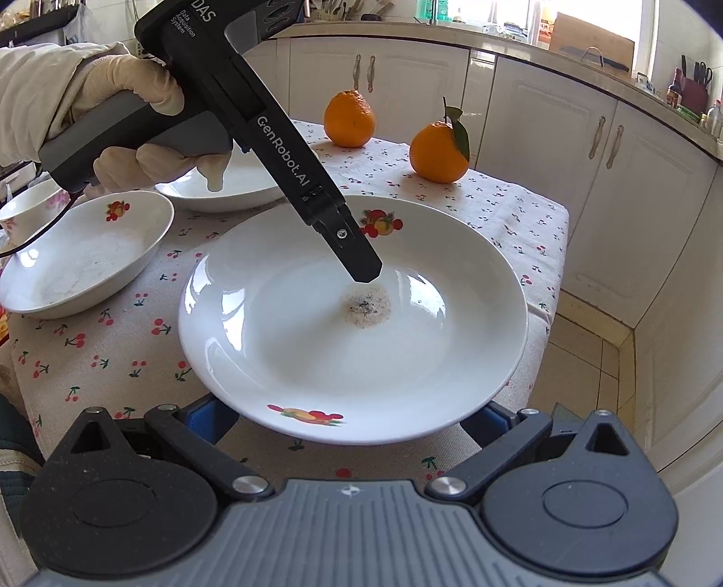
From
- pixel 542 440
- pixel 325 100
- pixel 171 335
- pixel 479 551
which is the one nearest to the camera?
pixel 479 551

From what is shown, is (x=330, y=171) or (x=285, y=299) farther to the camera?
(x=330, y=171)

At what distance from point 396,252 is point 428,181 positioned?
0.819ft

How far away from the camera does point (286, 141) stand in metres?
0.12

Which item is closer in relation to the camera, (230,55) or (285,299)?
(230,55)

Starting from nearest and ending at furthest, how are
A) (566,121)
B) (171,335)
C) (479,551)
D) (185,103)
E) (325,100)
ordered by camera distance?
1. (479,551)
2. (185,103)
3. (171,335)
4. (566,121)
5. (325,100)

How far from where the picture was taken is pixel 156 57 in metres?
0.11

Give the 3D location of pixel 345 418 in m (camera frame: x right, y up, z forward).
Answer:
(-0.001, -0.040, 0.119)

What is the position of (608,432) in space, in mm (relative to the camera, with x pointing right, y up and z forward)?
(71, -34, 67)

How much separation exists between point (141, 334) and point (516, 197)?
0.45 metres

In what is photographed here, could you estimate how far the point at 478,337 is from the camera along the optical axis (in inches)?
5.90

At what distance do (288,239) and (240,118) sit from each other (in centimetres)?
8.7

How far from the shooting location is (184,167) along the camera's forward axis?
159 mm

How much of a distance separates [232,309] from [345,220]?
7.2 centimetres

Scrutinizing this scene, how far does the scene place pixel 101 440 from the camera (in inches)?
2.64

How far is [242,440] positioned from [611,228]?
1.12 m

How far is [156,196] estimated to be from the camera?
0.882 ft

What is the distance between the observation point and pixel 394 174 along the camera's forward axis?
16.36 inches

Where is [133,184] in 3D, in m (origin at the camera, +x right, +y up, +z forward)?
(-0.123, 0.071, 0.153)

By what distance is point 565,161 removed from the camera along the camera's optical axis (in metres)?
0.78

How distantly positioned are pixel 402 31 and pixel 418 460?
1.16m

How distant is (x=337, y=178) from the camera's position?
38.7 cm

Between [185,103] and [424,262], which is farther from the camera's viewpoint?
[424,262]
